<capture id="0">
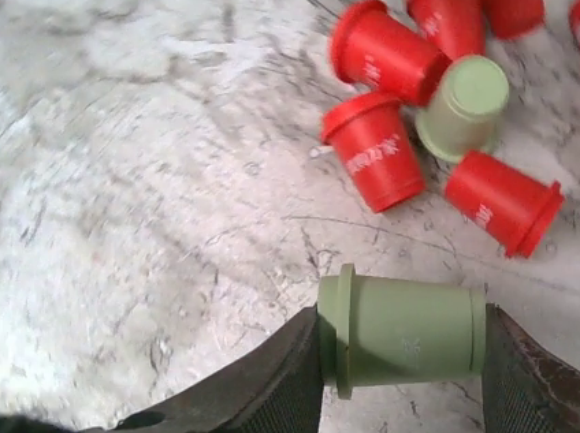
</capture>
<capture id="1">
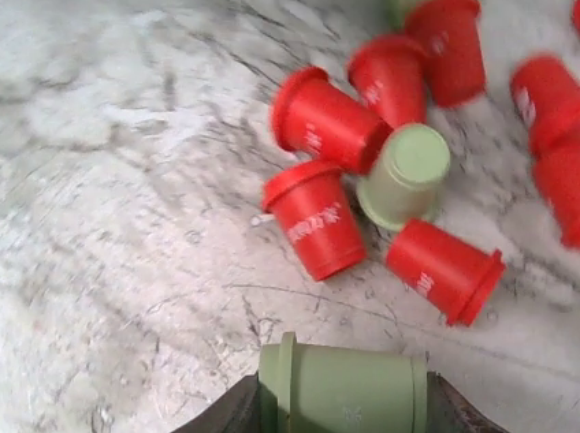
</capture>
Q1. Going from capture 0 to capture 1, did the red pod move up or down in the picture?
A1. down

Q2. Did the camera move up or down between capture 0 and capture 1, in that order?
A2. up

